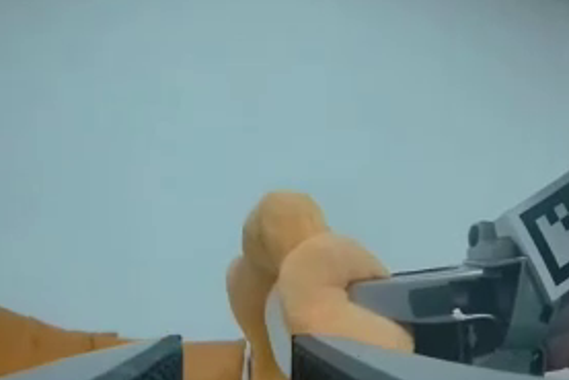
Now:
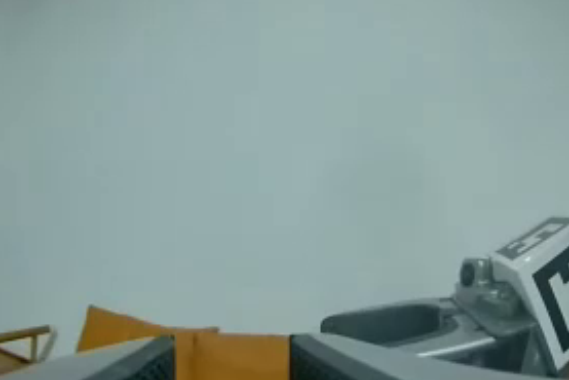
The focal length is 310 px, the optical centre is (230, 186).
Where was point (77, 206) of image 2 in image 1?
out of view
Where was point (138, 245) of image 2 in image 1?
[44, 247]
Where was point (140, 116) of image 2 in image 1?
[58, 119]
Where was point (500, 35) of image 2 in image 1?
[410, 75]
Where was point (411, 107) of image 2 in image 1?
[314, 136]
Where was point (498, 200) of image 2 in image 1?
[388, 227]
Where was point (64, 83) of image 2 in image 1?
out of view
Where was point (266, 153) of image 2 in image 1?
[172, 167]
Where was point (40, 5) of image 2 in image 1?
out of view
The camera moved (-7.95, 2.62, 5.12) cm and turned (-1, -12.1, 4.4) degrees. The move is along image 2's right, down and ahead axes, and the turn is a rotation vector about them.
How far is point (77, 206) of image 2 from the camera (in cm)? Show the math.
Match in image 1: out of view, so can't triangulate
Depth by eye ≈ 95.9 cm
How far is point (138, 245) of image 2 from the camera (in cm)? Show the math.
Match in image 1: (44, 247)
Lens distortion: too large to triangulate
Depth by eye ≈ 89.0 cm
